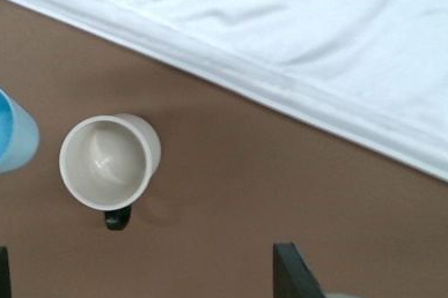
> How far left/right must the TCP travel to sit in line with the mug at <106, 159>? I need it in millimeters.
Left by 58 mm
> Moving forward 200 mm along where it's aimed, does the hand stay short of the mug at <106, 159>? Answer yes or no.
Yes
